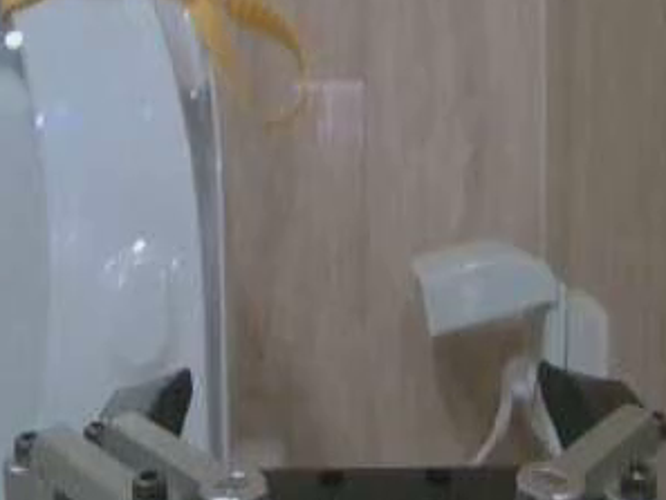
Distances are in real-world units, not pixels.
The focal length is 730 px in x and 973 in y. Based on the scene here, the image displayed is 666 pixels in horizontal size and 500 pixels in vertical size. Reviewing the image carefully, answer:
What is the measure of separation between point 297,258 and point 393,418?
5.51 inches

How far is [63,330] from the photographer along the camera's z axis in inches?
13.38

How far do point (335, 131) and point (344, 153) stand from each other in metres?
0.018

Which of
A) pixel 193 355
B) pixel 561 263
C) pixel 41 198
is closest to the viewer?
pixel 193 355

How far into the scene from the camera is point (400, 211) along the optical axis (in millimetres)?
667

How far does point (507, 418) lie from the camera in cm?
63.0

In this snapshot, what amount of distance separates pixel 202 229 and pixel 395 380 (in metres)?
0.361

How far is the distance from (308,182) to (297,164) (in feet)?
0.053

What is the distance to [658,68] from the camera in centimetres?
46.9

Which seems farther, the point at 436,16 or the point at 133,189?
the point at 436,16

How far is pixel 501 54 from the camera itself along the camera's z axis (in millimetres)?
668

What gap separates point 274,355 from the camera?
66.7 centimetres

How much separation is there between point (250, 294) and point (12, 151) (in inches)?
10.97

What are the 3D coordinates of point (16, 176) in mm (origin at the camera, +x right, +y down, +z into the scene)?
(-189, -34, 431)

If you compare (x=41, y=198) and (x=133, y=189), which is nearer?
(x=133, y=189)

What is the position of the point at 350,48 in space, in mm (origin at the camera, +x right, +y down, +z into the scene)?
(17, -144, 669)

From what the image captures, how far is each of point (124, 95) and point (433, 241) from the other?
366 millimetres

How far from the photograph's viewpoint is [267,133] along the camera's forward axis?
26.30 inches

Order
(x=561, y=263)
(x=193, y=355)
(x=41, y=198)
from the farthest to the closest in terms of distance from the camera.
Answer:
(x=561, y=263) > (x=41, y=198) > (x=193, y=355)

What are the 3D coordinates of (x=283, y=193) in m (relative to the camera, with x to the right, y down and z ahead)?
(-0.045, -0.041, 0.669)

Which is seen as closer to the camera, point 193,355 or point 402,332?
point 193,355

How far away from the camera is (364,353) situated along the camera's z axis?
0.669 metres

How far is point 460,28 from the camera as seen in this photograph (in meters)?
0.669
